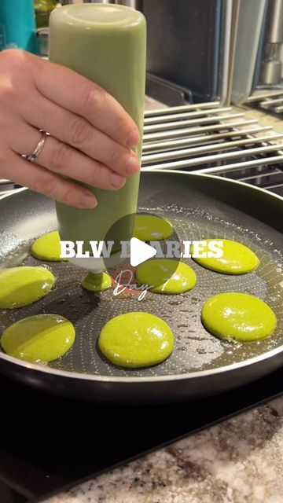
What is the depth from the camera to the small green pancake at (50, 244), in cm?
72.9
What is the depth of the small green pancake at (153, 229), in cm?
78.3
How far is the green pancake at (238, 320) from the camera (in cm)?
59.9
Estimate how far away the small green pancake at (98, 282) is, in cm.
66.9
